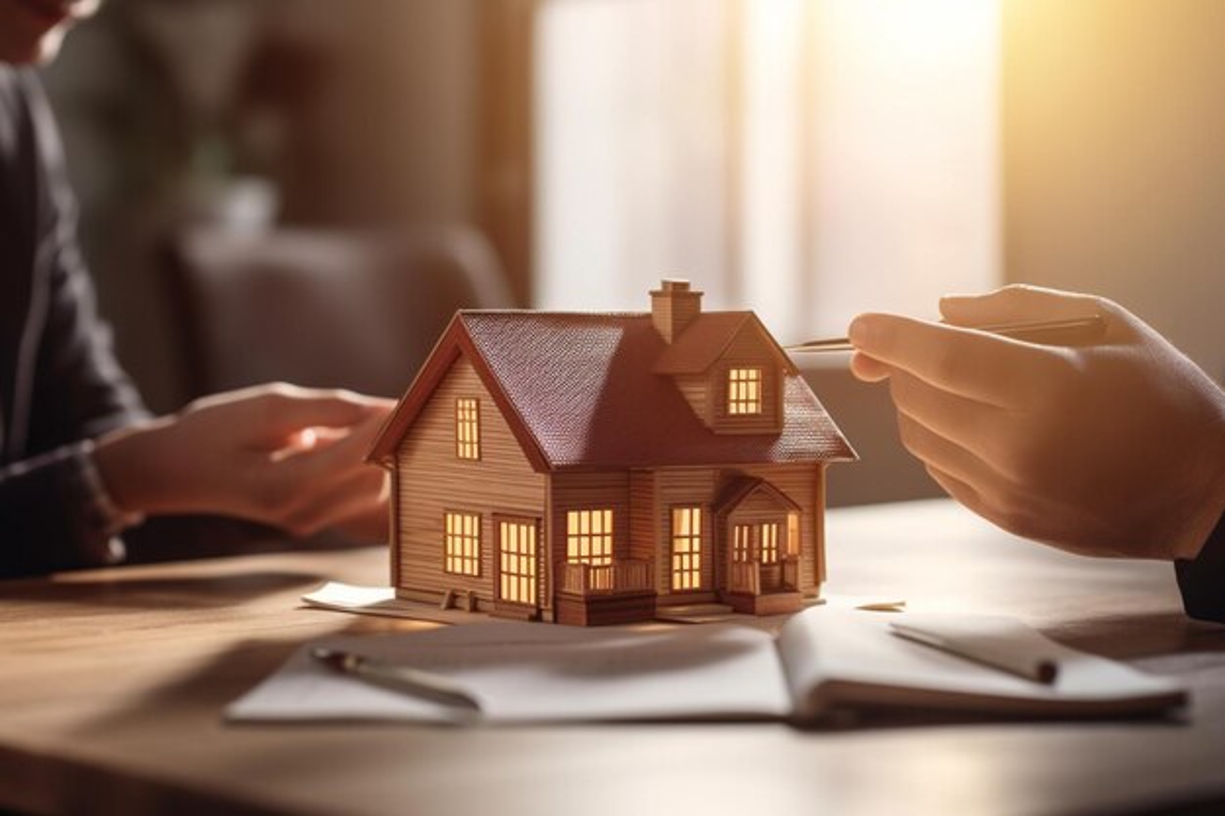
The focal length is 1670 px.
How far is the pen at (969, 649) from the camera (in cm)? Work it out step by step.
Opposite edges: (892, 624), (1057, 679)
True span parallel to the image plane ≈ 8.7 cm
Apparent span = √((1057 − 892)² + (679 − 624)²) = 174 px
Depth = focal length × true span / apparent span = 1670 × 8.7 / 174 = 83.5 cm
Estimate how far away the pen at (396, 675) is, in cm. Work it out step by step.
Opposite edges: (311, 654), (482, 704)
True span parallel to the image plane ≈ 8.5 cm
Apparent span = √((482 − 311)² + (704 − 654)²) = 178 px
Depth = focal length × true span / apparent span = 1670 × 8.5 / 178 = 79.7 cm
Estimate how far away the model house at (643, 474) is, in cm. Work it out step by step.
Opposite edges: (369, 456), (857, 456)
True span parallel to the image plane ≈ 30.6 cm
Apparent span = 857 − 369 = 488 px
Depth = focal length × true span / apparent span = 1670 × 30.6 / 488 = 104.7 cm
